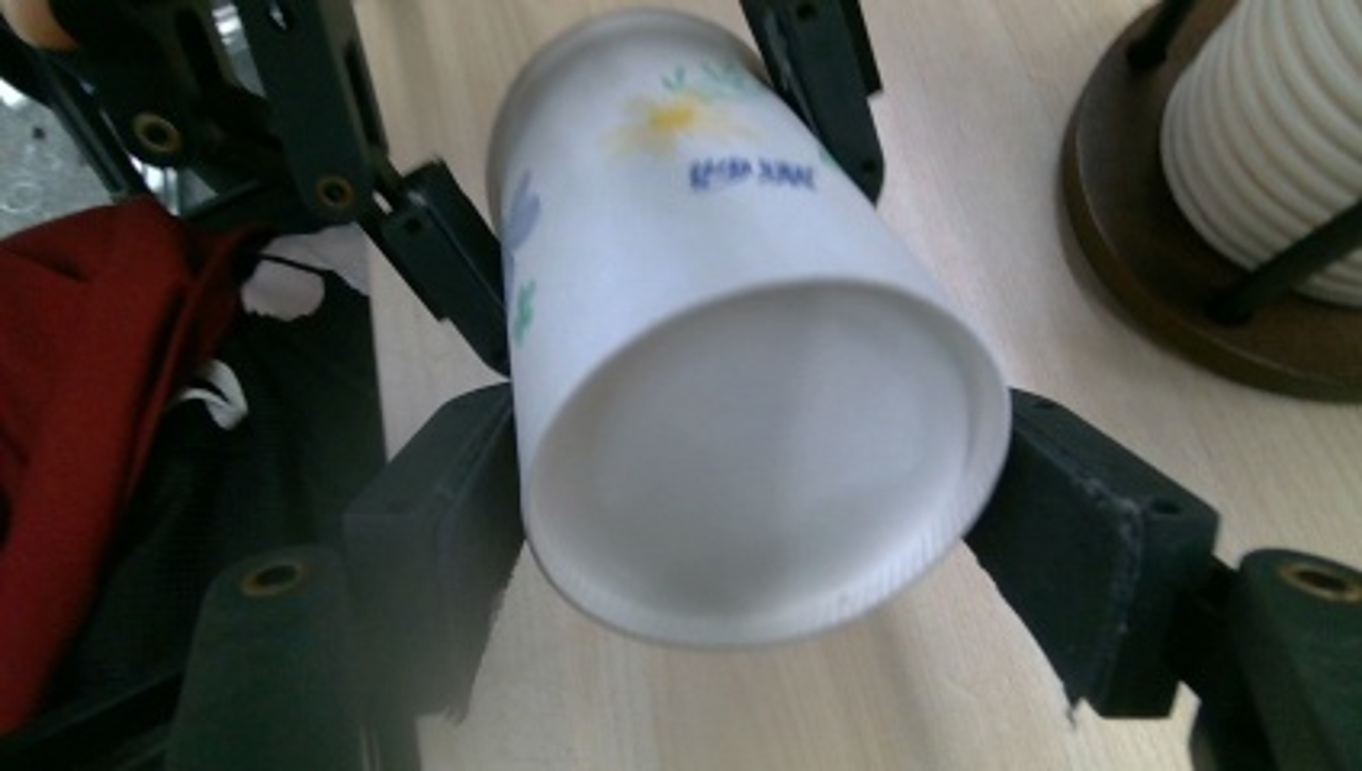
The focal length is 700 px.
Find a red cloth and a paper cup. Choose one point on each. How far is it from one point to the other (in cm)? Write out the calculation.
Red cloth: pixel (117, 281), depth ≈ 25.9 cm
Paper cup: pixel (762, 422), depth ≈ 7.7 cm
Difference in the image plane ≈ 22.4 cm
Depth difference = 25.9 - 7.7 = 18.2 cm
Straight-line distance = √(difference in the image plane² + depth difference²) = √(22.4² + 18.2²) = 28.9 cm
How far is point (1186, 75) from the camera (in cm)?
15.0
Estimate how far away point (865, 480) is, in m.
0.084
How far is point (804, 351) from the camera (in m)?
0.064
